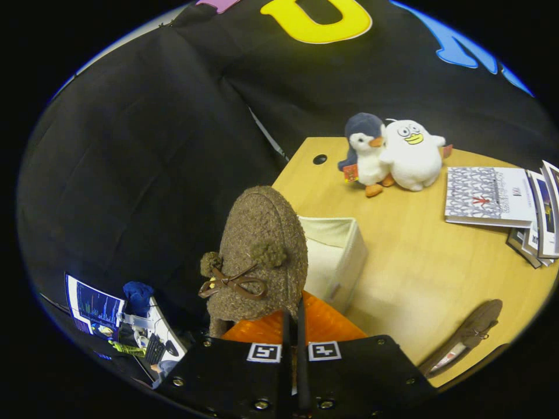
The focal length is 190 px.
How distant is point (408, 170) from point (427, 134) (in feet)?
0.399

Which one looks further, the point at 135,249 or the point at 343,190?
the point at 135,249

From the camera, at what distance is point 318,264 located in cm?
42.3

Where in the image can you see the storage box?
[339, 256]

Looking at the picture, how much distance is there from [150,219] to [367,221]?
2.906 ft

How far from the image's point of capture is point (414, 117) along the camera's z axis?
0.403m

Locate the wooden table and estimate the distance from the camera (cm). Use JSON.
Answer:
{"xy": [417, 267], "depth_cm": 30.2}

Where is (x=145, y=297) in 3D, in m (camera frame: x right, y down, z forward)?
(-0.719, 0.508, 0.714)

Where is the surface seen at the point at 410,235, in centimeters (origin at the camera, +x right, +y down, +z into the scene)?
(29.0, 6.5, 34.9)

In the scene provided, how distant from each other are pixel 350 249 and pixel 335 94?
1.942ft

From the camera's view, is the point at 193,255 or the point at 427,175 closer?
the point at 427,175

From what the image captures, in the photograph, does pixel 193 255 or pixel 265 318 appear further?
pixel 193 255

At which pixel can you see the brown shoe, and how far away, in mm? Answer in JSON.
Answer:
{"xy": [260, 256], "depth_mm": 118}

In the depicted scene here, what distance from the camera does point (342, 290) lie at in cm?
27.7

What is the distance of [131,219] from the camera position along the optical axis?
693 mm

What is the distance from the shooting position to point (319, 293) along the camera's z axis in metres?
0.378

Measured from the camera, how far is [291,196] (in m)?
0.630

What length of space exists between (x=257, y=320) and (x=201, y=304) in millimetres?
1229

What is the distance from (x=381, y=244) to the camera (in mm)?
377

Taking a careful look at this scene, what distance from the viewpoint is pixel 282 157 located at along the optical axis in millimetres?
1117
